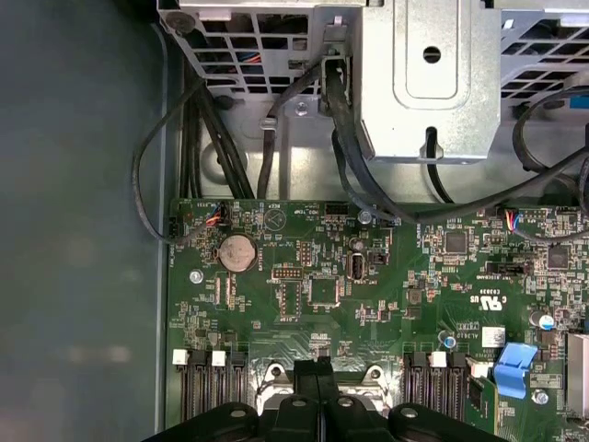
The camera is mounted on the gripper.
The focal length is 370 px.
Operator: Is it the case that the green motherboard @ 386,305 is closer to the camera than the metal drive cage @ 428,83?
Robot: No
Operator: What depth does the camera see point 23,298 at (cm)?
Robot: 10.2 cm or so.
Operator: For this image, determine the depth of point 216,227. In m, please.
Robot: I'd say 0.207 m.
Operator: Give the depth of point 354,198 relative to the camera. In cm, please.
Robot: I'd estimate 15.1 cm.
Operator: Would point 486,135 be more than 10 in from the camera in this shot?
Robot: No
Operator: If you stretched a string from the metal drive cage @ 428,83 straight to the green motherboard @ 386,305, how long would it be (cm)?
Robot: About 12.4 cm, straight-line.
